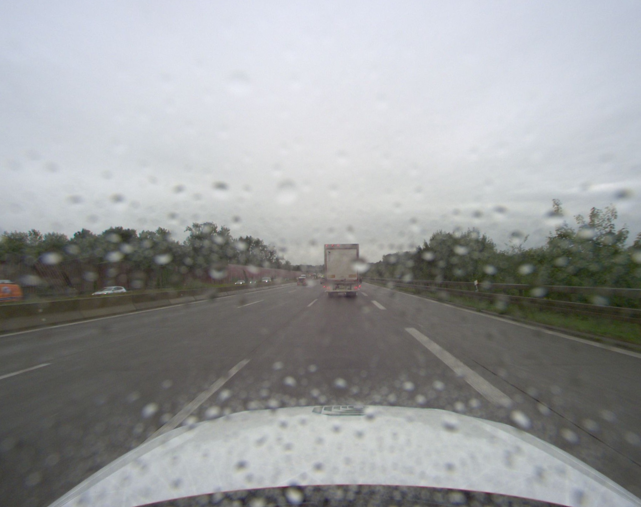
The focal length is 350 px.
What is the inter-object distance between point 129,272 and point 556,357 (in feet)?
188

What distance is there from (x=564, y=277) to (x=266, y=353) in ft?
57.3

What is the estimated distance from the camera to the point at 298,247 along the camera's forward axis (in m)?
24.8

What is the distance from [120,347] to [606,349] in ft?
34.0

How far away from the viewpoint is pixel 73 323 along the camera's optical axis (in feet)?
41.5

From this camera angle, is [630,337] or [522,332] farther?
[522,332]

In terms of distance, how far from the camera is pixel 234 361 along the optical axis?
629 cm

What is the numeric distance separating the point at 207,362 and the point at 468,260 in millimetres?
27790

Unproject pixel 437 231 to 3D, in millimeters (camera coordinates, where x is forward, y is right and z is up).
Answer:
(42043, 14422, 2561)

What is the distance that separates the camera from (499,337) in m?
8.03

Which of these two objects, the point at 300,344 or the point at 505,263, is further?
the point at 505,263

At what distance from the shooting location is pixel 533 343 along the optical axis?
727cm

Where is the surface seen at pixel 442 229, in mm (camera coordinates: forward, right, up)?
(44396, 15824, 2996)

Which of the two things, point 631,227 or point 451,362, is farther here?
point 631,227

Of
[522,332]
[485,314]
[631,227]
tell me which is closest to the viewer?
[522,332]

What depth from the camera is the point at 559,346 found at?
6987 mm

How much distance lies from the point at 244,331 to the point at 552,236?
18854 millimetres

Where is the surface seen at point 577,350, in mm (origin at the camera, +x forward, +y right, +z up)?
(6495, 5073, -1890)

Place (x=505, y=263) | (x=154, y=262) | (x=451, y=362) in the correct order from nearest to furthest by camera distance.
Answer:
(x=451, y=362) → (x=505, y=263) → (x=154, y=262)

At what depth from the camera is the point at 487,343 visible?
7.41m

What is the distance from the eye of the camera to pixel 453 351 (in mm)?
6574

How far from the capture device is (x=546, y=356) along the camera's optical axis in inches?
242

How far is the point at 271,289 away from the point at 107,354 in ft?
131
